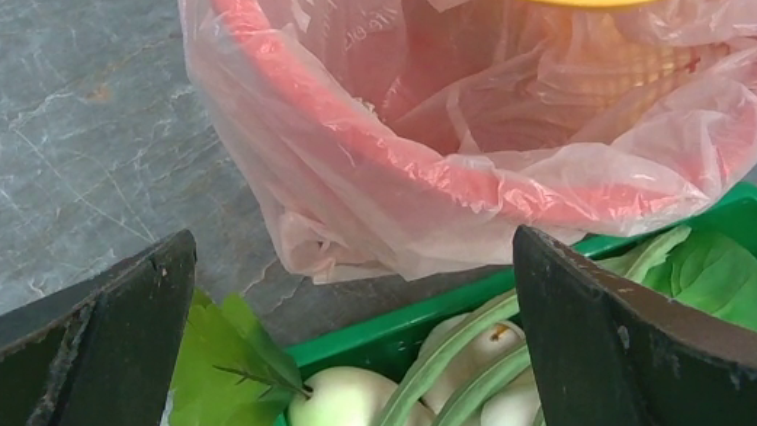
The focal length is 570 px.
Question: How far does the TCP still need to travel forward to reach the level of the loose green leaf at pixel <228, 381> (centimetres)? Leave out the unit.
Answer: 1.0

